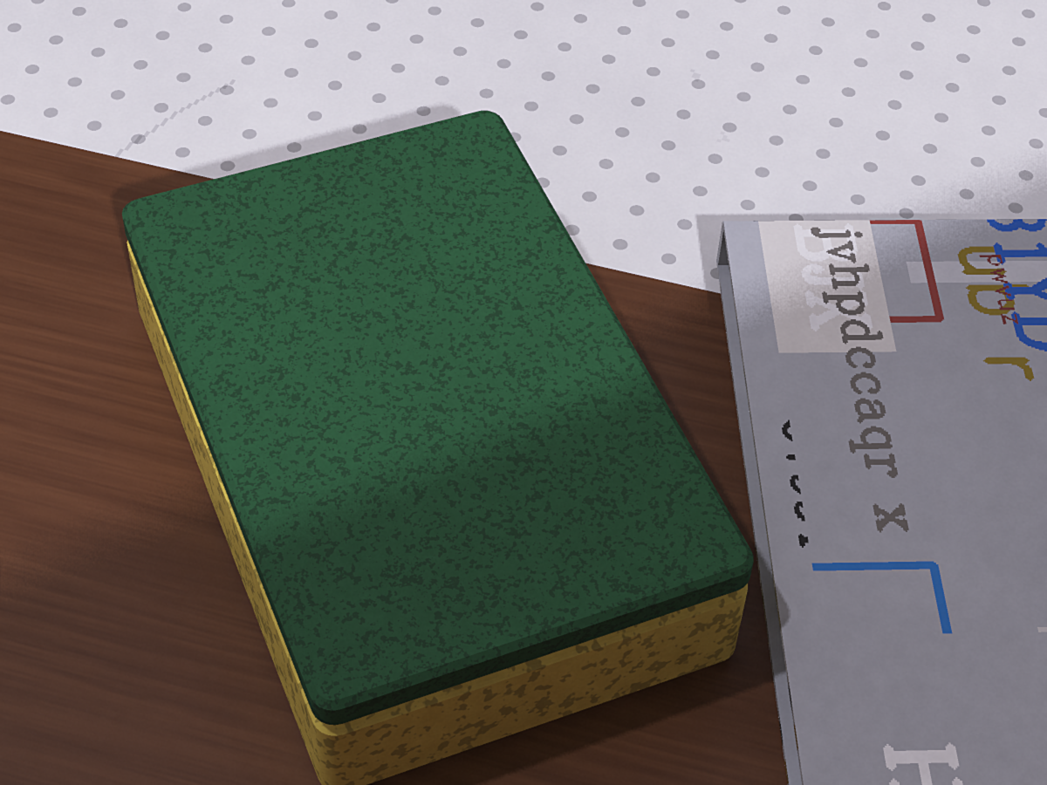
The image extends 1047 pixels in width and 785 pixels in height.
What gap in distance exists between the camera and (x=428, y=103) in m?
0.389

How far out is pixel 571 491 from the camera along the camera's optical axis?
0.298m

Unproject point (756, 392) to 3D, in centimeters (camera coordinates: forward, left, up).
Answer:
(33.1, -3.8, 0.0)

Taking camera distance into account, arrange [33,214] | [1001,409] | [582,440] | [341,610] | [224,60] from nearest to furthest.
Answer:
[341,610]
[582,440]
[1001,409]
[33,214]
[224,60]

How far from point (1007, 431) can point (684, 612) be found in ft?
0.228

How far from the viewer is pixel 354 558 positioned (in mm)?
289

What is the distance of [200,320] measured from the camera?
317mm

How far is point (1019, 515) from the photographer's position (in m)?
0.316

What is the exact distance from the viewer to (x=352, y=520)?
0.293m

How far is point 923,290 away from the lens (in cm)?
34.6

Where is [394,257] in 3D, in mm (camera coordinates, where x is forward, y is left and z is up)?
(326, 21, 22)

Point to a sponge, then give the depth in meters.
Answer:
(430,446), 0.302 meters

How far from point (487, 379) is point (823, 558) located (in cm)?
5.9

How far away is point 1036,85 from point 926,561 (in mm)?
130

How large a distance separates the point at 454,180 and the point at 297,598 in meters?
0.087

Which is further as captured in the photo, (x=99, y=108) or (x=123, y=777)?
(x=99, y=108)

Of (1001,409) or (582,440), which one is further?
(1001,409)

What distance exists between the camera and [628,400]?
1.014 ft
